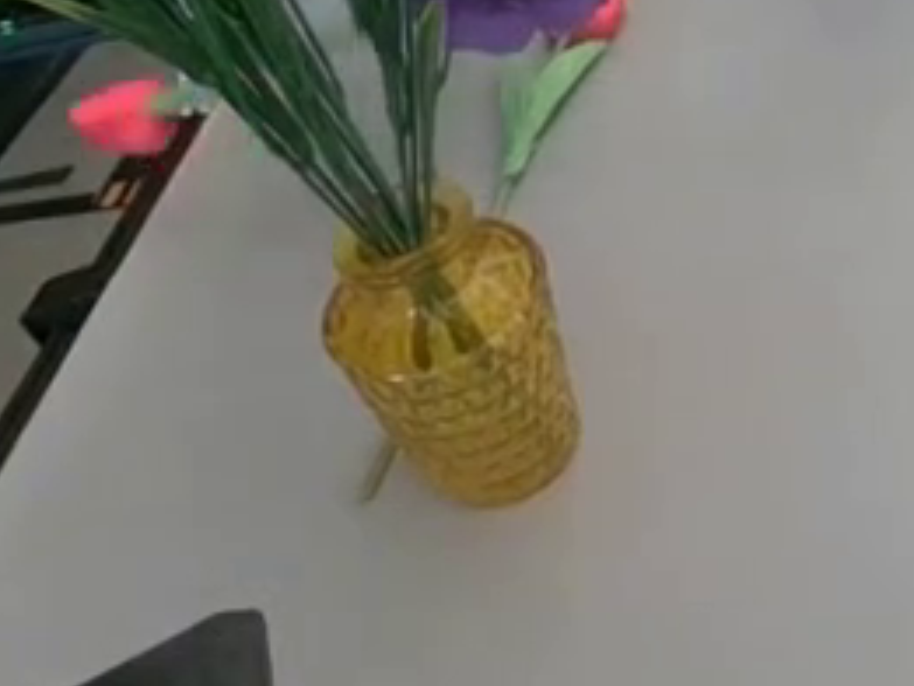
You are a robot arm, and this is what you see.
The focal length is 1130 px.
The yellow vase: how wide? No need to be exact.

Maybe 7 centimeters.

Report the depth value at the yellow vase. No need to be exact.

The camera is 34 centimeters from the yellow vase.

